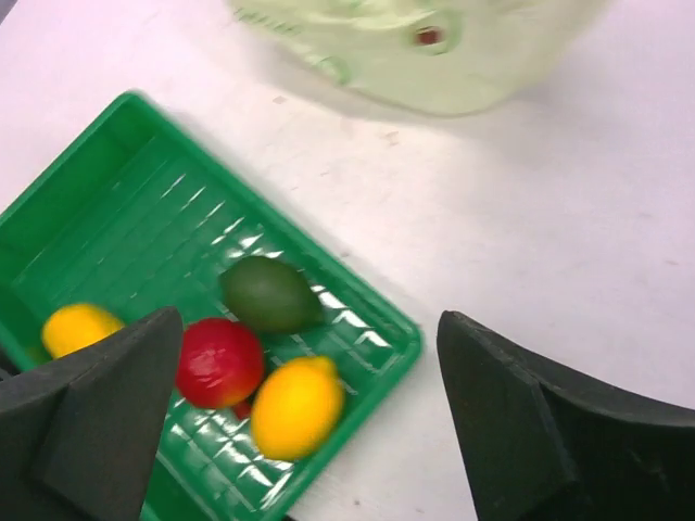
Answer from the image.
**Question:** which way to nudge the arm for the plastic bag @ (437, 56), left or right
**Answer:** right

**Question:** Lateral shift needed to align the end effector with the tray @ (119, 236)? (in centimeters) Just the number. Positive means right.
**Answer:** -19.9

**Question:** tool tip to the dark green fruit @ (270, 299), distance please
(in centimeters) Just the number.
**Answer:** 23.6

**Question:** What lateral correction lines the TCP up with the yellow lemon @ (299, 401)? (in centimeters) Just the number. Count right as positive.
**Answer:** -1.0

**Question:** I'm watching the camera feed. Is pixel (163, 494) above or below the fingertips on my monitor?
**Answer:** below

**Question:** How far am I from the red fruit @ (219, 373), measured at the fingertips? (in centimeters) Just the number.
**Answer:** 23.8

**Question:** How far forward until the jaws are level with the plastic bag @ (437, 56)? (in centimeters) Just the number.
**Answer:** 29.2

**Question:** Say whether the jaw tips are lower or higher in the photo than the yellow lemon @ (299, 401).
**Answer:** higher

